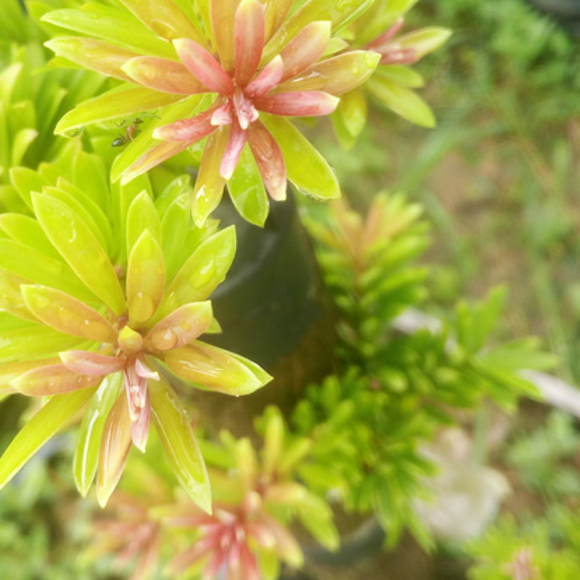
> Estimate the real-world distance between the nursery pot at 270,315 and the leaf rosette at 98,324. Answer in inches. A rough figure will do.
Roughly 3 inches.
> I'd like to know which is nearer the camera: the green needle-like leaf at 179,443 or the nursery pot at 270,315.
Going with the green needle-like leaf.
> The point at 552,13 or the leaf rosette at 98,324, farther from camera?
The point at 552,13 is the more distant one.
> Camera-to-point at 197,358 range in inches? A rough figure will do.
Maybe 9 inches.
